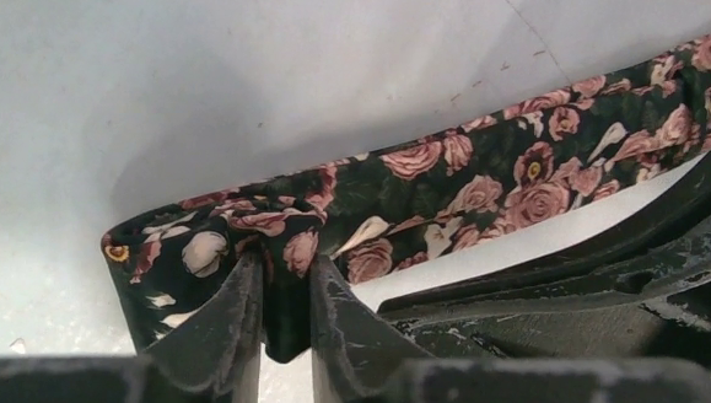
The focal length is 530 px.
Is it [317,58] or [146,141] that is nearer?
[146,141]

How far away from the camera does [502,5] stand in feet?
0.67

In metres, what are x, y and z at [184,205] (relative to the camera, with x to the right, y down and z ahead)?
(-0.050, 0.001, 0.150)

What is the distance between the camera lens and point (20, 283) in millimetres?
133

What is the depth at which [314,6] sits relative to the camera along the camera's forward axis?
0.16 metres

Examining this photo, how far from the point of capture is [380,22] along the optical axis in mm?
175

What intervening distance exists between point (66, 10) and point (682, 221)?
170 mm

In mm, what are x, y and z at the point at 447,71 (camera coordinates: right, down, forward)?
(33, -47, 198)

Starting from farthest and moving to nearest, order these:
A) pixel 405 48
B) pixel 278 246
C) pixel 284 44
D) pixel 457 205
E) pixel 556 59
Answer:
pixel 556 59 > pixel 457 205 > pixel 405 48 > pixel 284 44 > pixel 278 246

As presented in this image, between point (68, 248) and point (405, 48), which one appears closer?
point (68, 248)

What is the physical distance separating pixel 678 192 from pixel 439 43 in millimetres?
88

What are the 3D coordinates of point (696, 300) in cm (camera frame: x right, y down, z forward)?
(8.1, 2.4, 13.5)

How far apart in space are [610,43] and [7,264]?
0.824 ft

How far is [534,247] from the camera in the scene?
0.855 ft

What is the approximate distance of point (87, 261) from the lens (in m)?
0.14

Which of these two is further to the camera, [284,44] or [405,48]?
[405,48]

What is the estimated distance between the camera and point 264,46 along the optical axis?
15.4cm

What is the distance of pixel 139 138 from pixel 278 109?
0.142 ft

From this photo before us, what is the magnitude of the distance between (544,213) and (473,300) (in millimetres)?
92

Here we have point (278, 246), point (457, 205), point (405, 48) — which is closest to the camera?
point (278, 246)

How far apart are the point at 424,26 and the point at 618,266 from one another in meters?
0.10

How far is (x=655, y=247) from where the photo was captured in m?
0.15

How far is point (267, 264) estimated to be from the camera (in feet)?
0.44
